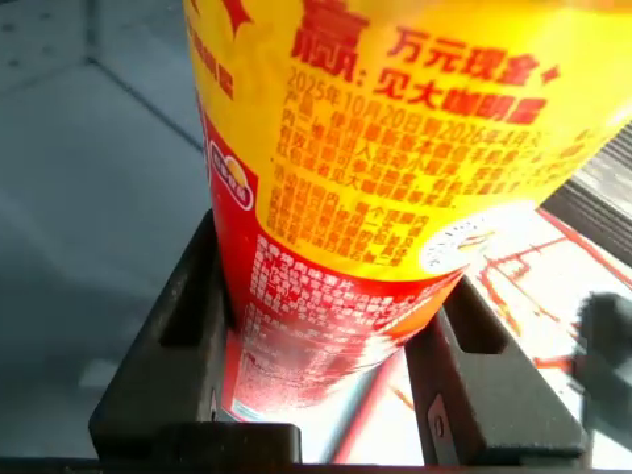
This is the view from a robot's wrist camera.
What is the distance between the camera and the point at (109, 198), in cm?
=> 24.7 cm.
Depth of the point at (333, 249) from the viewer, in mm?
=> 56 mm.
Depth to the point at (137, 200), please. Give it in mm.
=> 254 mm.
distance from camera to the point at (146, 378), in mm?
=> 65 mm.
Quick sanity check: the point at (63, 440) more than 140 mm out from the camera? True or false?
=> True.
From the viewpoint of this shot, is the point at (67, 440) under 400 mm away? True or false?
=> True.
